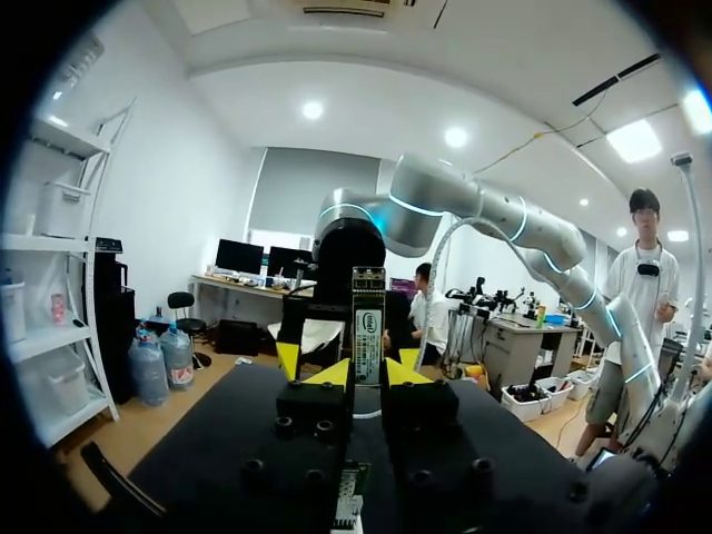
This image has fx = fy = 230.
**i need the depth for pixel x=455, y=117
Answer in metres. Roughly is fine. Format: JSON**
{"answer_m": 1.7}

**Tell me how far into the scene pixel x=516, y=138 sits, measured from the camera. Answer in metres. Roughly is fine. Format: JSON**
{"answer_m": 1.7}

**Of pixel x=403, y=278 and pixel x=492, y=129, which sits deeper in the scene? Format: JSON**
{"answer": "pixel x=403, y=278"}

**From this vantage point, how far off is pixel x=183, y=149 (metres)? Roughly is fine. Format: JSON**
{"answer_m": 1.5}

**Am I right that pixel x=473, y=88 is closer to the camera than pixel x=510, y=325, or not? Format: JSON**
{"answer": true}

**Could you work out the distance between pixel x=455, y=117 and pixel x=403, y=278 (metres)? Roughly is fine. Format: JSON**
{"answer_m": 2.1}

